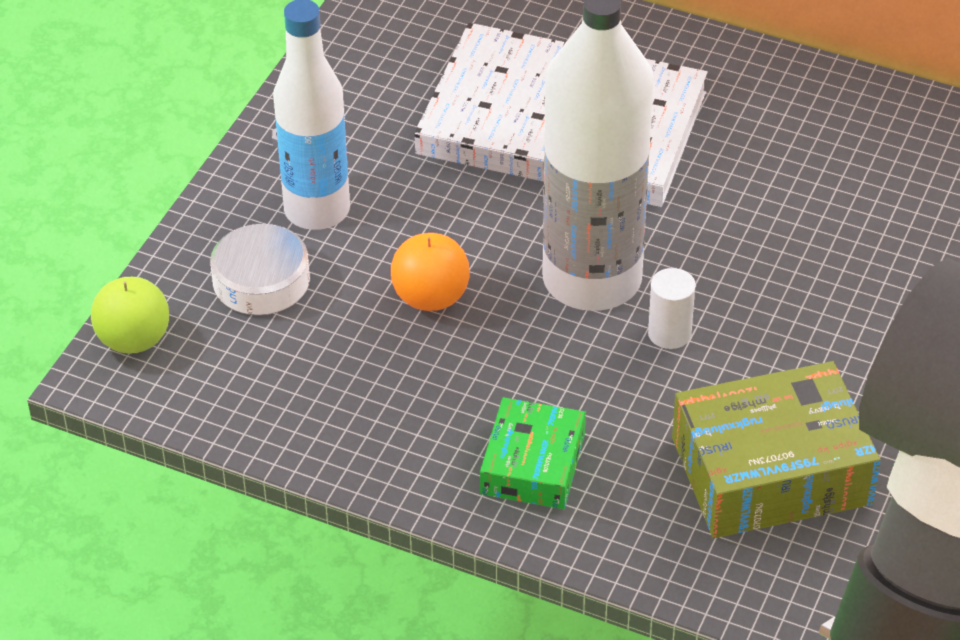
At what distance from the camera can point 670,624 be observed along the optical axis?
195.6 centimetres

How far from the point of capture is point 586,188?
81.59 inches

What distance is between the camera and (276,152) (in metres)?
2.319

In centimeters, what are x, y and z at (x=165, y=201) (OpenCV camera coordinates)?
(-39.5, -14.9, 314.4)

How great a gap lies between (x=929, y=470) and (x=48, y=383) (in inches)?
39.69

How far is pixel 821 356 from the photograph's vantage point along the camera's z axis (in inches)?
84.34

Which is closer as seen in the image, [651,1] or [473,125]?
[473,125]

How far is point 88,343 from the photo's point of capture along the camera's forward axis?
7.083 ft

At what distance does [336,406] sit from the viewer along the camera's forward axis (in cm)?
210.8

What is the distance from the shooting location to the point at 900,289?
2.195 m

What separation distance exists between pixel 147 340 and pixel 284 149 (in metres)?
0.212

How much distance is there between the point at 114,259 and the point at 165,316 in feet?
3.170

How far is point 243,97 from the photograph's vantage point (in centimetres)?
327.4

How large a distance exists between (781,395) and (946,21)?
0.503 m

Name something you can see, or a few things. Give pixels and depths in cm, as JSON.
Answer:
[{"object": "cylinder", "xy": [671, 308], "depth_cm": 211.1}, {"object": "bottle", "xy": [310, 126], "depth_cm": 215.8}]

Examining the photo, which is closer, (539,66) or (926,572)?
(926,572)

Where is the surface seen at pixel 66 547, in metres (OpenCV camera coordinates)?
(-0.459, 0.252, 2.775)

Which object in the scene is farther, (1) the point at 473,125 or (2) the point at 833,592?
(1) the point at 473,125
